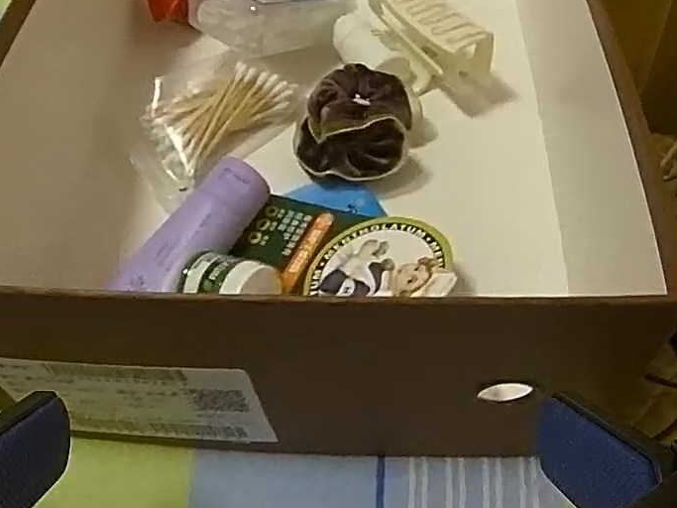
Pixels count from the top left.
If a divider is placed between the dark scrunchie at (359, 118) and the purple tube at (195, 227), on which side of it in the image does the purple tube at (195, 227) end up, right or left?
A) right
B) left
B)

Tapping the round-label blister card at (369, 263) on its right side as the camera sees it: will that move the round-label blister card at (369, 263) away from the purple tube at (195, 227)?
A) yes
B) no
B)

